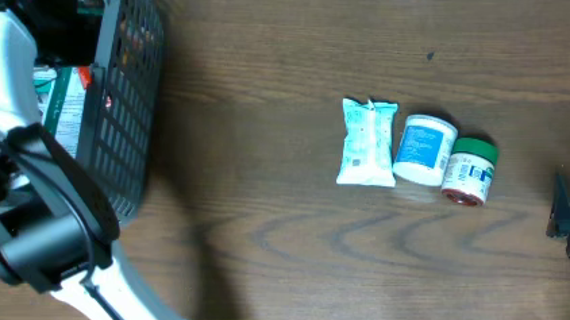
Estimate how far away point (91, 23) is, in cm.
77.7
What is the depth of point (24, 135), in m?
0.48
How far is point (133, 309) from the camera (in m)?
0.59
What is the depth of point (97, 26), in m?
0.78
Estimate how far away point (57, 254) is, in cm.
50.9
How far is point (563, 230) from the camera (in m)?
0.71
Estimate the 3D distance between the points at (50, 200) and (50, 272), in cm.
7.2
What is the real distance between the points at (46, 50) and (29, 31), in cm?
10.5
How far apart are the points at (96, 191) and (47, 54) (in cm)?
27.4
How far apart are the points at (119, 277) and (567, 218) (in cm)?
47.8
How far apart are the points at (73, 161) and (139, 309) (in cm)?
16.4
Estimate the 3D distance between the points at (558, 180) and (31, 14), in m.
0.62
